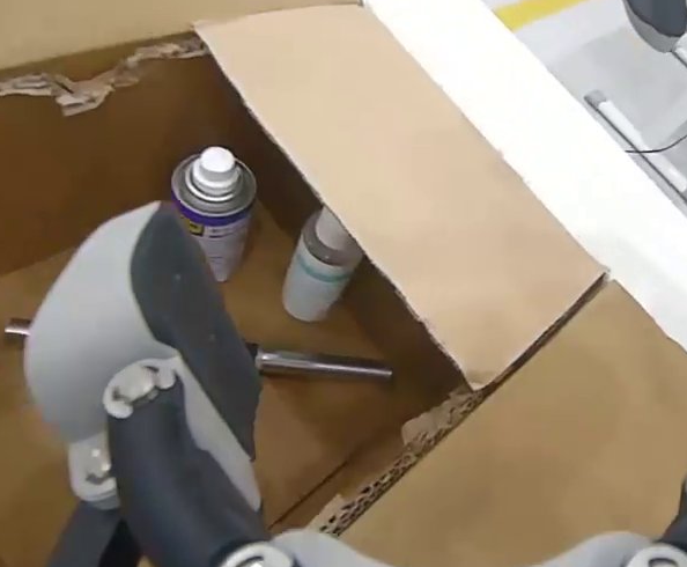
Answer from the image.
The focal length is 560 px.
Between the spot at (141, 35) and the spot at (298, 274), the one that lies farther from the camera is the spot at (298, 274).
The depth of the spot at (458, 193) is 0.286 m.
The straight-line distance between the spot at (298, 274) and the spot at (412, 174) is 0.113 m.
Measured in 3D, the distance from the spot at (237, 115) to the spot at (141, 35) is 0.094 m.
